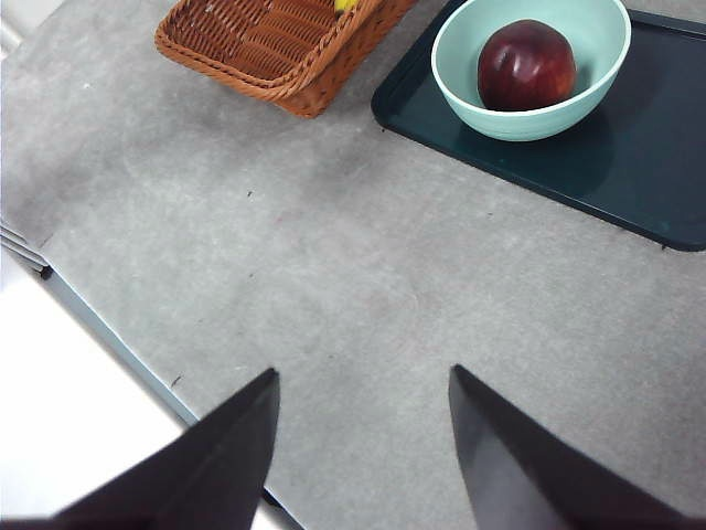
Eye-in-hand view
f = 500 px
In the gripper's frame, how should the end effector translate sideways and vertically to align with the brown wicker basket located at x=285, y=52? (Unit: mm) Move 72 millimeters to the left and 87 millimeters up.
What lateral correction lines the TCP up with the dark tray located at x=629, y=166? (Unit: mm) Roughly 169 millimeters to the right.
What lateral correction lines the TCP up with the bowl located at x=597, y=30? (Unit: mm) Roughly 152 millimeters to the right.
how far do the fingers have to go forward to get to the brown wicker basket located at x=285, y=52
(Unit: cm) It's 40.3 centimeters.
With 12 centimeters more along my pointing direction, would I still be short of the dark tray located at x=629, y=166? Yes.
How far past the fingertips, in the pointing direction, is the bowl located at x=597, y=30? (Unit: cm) Looks like 25.2 centimeters.
